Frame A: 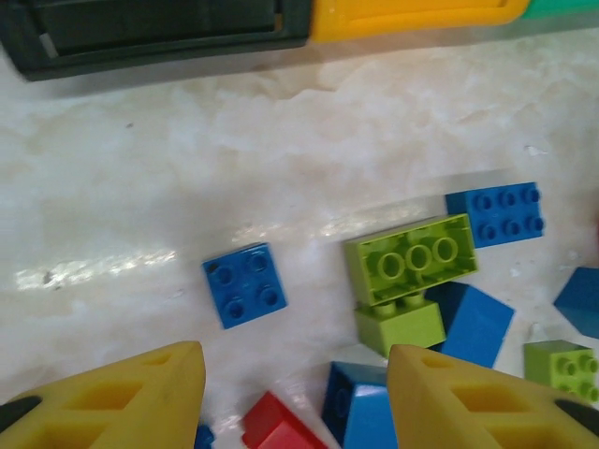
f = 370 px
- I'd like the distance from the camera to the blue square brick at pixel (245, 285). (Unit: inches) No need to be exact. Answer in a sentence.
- The camera sees the blue square brick at pixel (245, 285) at a depth of 7 inches.
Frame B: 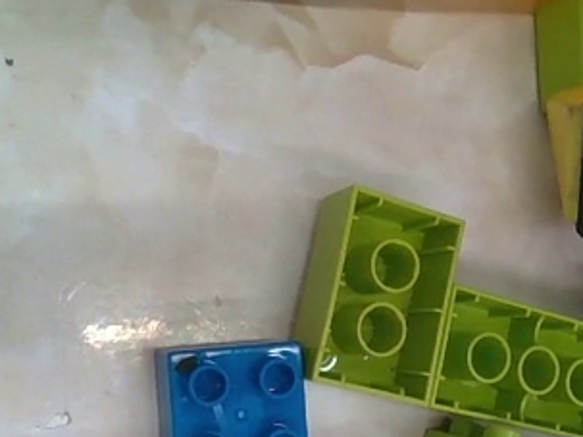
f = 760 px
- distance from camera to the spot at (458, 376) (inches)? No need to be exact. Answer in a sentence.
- The estimated depth of the spot at (458, 376) from the camera is 8 inches.
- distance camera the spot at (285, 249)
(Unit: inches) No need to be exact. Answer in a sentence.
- The range from the camera to the spot at (285, 249) is 8 inches.
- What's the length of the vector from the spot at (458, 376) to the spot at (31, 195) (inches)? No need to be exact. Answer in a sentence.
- The spot at (458, 376) and the spot at (31, 195) sit about 4 inches from each other.
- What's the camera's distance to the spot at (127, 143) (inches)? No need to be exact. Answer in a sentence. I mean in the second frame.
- The depth of the spot at (127, 143) is 7 inches.
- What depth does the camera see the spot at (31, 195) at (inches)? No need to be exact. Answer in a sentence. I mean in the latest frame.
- The z-distance from the camera to the spot at (31, 195) is 7 inches.
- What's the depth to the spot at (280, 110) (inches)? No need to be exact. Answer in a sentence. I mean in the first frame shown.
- The range from the camera to the spot at (280, 110) is 8 inches.
